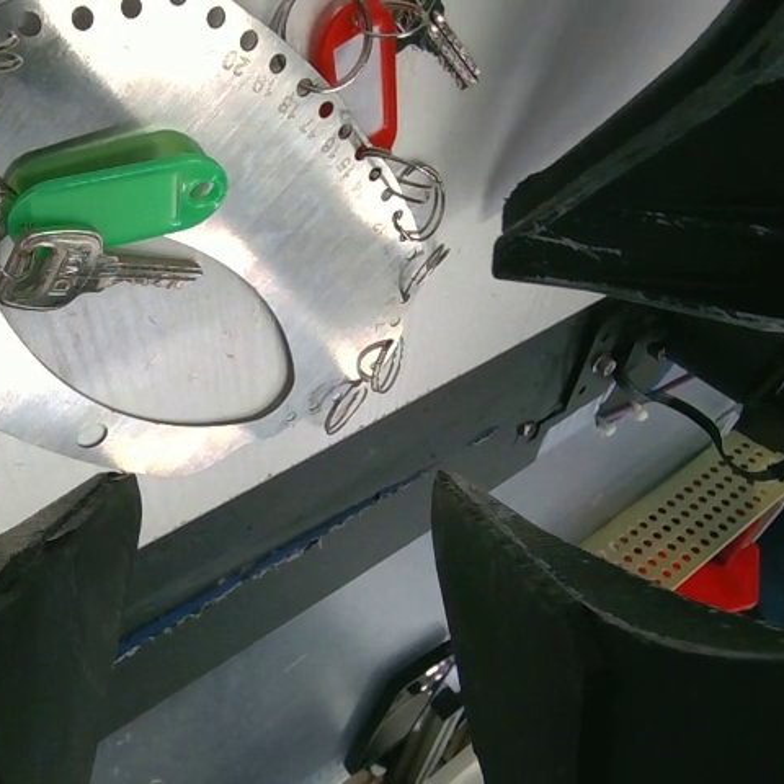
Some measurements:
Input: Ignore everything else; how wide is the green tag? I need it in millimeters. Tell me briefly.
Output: 22 millimeters wide.
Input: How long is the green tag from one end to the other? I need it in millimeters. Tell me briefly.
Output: Around 46 millimeters long.
